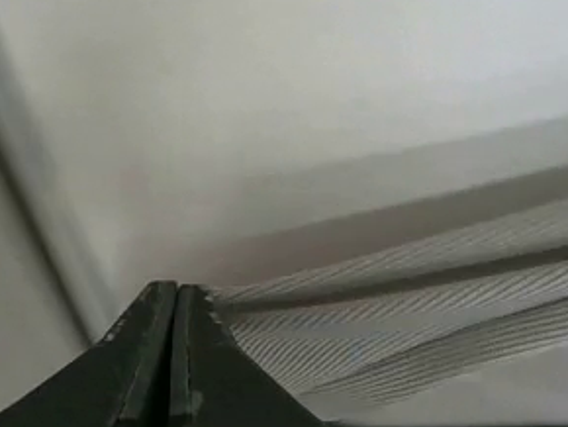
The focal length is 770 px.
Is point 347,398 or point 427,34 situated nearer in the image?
point 427,34

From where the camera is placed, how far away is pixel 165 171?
176mm

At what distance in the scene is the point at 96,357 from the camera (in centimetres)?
10.1

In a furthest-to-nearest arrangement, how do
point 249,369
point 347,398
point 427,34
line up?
point 347,398 → point 427,34 → point 249,369

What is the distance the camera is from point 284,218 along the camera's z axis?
174 mm

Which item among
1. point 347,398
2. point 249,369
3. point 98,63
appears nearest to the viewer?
point 249,369

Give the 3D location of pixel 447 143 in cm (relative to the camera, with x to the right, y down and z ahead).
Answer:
(3.2, -1.4, 15.4)

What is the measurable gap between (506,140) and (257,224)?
0.057m

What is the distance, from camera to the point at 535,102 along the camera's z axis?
14.5 cm

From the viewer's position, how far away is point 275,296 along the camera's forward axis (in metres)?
0.182

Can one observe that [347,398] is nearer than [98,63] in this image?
No

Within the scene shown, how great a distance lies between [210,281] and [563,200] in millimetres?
83

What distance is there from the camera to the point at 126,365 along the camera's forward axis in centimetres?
9.7

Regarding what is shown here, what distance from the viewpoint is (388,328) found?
17.8cm

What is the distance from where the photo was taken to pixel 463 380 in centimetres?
18.2

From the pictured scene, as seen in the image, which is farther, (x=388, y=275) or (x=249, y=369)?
(x=388, y=275)

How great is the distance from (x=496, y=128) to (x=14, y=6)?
104mm

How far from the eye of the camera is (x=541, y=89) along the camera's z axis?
0.471 feet

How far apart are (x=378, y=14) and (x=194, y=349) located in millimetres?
74

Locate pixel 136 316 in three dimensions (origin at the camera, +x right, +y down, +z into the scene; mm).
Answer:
(-24, 17, 121)

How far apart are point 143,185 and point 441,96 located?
0.235 feet

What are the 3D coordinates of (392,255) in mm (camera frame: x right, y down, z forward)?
(23, 9, 170)
